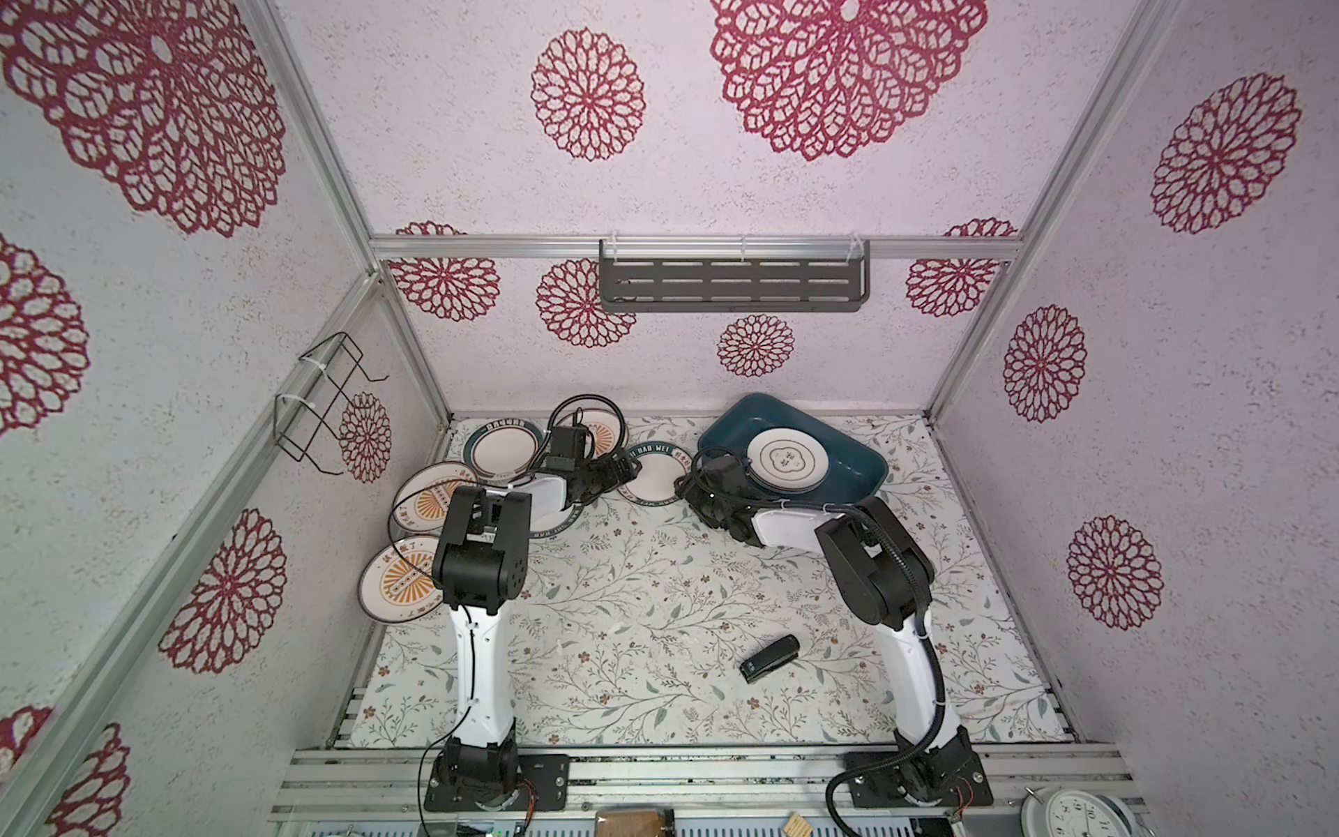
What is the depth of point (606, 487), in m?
0.987
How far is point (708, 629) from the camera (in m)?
0.908
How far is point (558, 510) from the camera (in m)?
0.805
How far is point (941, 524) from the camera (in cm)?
104.9
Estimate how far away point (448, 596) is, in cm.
59.7
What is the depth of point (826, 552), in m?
0.622
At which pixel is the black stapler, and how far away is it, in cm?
(790, 644), 84.9 cm
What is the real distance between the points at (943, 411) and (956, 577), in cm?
46.0
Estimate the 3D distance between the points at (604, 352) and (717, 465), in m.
0.455
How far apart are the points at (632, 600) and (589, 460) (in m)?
0.268
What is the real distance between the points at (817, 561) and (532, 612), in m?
0.540
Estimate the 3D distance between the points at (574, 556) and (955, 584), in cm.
71.7
